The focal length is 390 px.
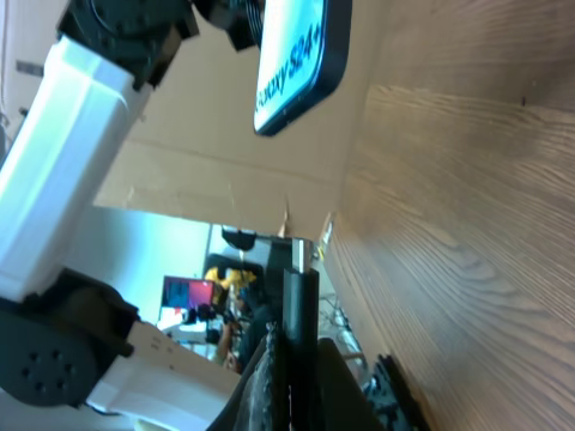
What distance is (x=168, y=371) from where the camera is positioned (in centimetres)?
31.6

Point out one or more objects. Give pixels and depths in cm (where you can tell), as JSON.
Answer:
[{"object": "phone", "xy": [304, 54], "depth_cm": 10.8}, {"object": "thin connector", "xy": [298, 259]}]

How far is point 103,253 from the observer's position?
344.1cm

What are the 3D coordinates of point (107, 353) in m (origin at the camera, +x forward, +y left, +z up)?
(0.291, 0.131, -0.101)

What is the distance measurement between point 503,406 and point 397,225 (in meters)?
0.290

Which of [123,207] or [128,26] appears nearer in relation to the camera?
[128,26]

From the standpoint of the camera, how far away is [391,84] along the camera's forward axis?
2.238 feet

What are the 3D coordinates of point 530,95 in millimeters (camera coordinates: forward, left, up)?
(360, -235, 117)

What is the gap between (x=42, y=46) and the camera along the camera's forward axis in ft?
2.296

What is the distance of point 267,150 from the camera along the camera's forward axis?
30.41 inches

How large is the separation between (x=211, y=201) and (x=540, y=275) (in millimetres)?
596

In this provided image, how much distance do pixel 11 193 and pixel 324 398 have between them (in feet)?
0.884

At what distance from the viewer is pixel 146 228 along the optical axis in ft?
11.238

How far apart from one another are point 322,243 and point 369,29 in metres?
0.460

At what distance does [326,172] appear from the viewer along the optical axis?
2.653ft

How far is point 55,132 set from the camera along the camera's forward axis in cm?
25.4

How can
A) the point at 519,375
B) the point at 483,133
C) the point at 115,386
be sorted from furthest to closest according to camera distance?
the point at 483,133 → the point at 519,375 → the point at 115,386
